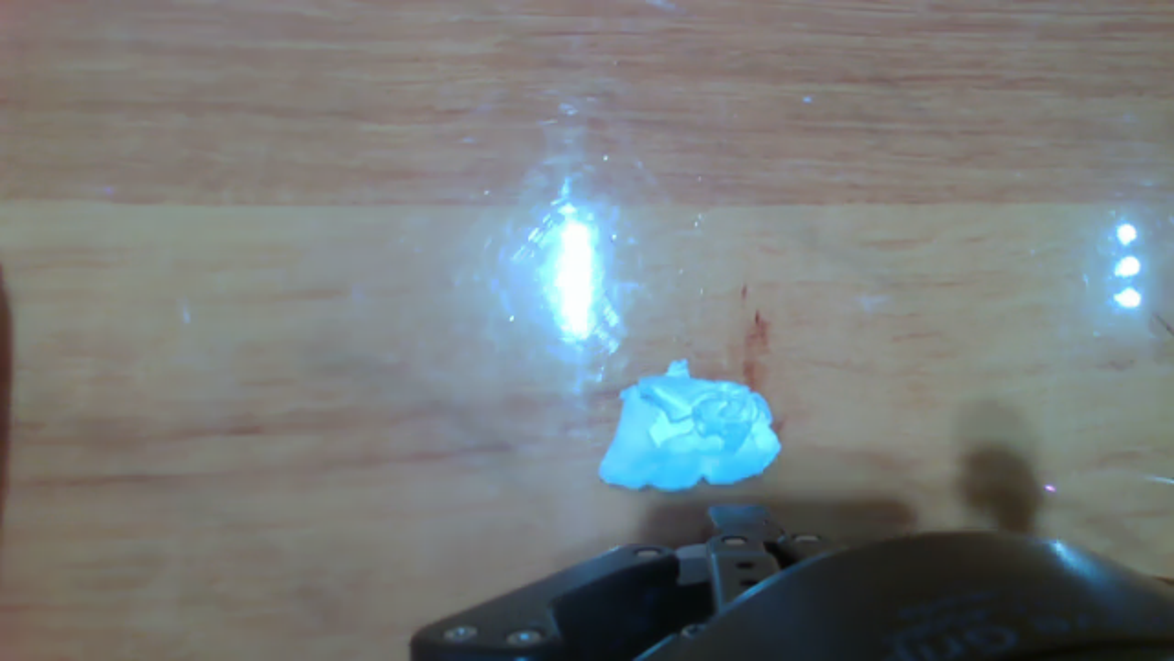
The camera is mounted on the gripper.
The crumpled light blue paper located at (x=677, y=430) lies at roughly 11.7 inches from the camera.
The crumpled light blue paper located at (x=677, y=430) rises 0.8 inches from the table.
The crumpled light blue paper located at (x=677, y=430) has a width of 2.1 inches.
